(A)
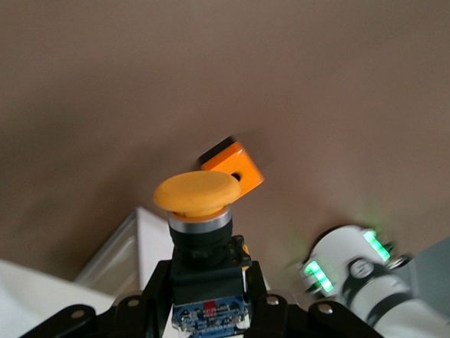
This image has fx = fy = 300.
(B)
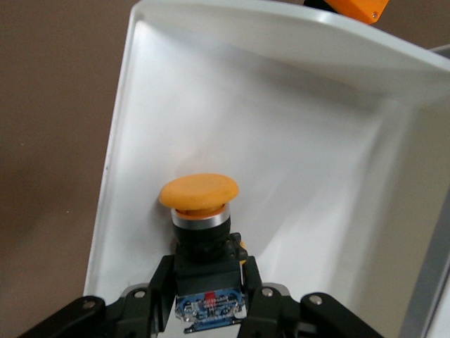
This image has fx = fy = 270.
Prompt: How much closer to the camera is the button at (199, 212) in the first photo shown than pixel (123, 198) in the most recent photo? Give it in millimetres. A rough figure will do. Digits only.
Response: 27

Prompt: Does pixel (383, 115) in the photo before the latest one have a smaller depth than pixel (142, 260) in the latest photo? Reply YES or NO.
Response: NO

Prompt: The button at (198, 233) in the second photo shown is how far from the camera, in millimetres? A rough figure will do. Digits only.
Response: 135

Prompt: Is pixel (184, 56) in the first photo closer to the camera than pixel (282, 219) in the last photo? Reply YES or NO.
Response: NO

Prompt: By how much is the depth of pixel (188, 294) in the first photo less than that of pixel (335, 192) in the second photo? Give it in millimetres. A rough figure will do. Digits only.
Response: 52

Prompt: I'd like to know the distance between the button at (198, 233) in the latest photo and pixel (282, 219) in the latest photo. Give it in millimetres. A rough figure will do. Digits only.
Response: 70

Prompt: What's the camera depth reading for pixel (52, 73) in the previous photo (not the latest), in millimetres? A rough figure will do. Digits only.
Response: 413

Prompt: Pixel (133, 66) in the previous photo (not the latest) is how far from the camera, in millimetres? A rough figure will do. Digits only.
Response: 434

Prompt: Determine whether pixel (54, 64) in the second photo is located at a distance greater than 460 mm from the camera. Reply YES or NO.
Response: NO

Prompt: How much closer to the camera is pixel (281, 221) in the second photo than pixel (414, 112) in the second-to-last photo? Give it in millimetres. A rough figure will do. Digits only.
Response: 413

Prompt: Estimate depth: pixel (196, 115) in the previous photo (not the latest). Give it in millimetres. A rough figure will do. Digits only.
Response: 489

